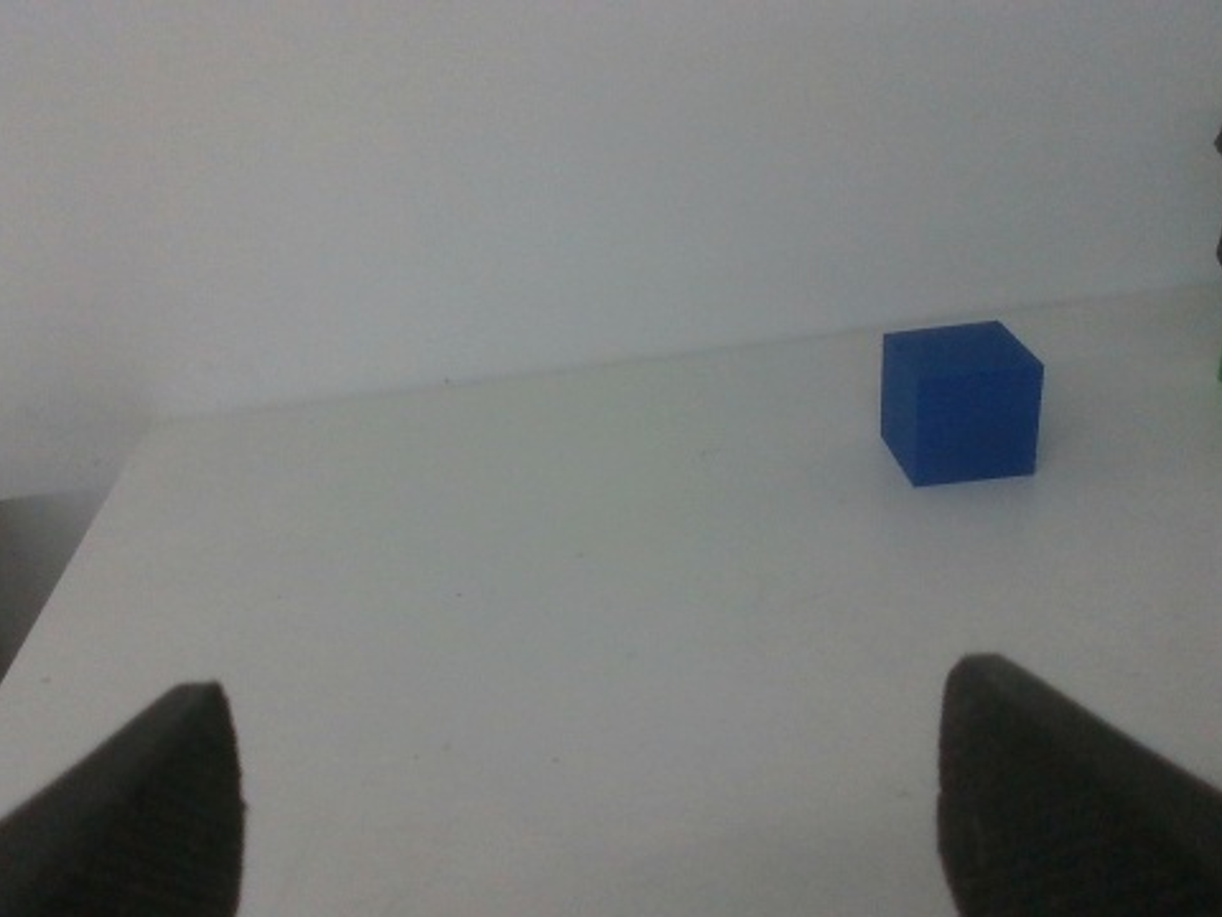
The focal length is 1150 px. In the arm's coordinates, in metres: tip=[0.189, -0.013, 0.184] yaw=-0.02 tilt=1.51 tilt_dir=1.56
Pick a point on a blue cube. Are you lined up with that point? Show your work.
Blue cube: at (961, 378)
Going straight down, the gripper lands: below the picture
Error right in the picture ~ 0.146 m
Error up in the picture ~ 0.341 m
Picture right, in the arm's axes = (cos(yaw), sin(yaw)) = (cos(-0.02), sin(-0.02)) = (1.000, -0.020)
Picture up, in the arm's axes = (-sin(yaw), cos(yaw)) = (0.020, 1.000)
Move = error right * picture right + error up * picture up = 0.146 * (1.000, -0.020) + 0.341 * (0.020, 1.000) = (0.153, 0.338) m
New position = tip + move = (0.189, -0.013) + (0.153, 0.338) = (0.342, 0.325) m
Length of the move = sqrt(0.153**2 + 0.338**2) = 0.371 m
Lined up (within 0.02 m)? 0.371 >= 0.02, so no
